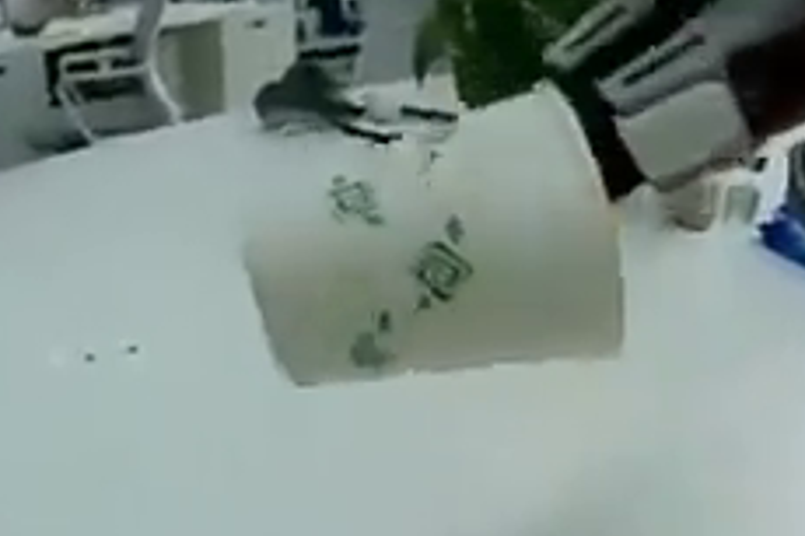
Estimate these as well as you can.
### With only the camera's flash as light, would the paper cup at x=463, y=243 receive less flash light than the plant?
No

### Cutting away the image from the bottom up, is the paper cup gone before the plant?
Yes

